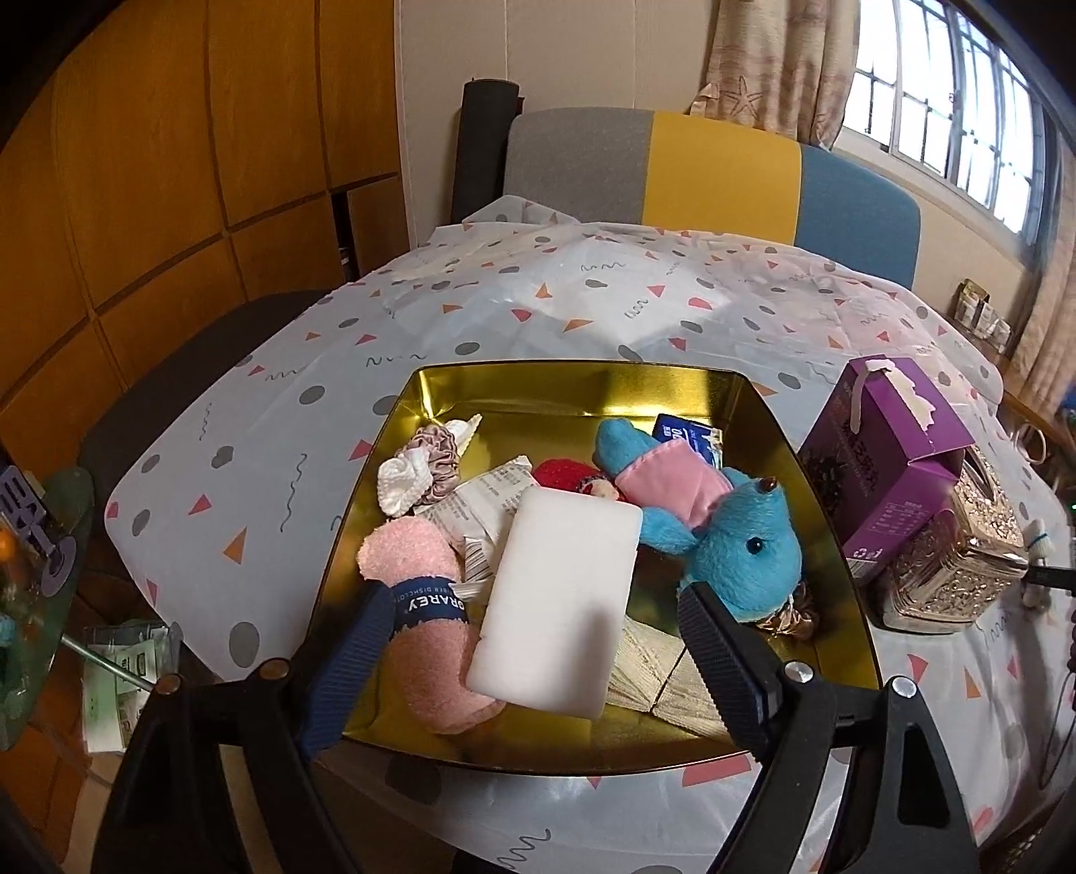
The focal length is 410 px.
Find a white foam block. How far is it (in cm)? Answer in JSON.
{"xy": [558, 602], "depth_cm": 16.9}
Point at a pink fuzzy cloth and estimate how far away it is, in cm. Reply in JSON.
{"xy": [428, 657], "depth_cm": 16.8}
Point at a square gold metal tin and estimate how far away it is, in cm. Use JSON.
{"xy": [539, 411], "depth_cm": 35.2}
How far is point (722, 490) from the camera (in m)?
0.206
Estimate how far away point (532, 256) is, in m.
0.582
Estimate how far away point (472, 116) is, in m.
0.859
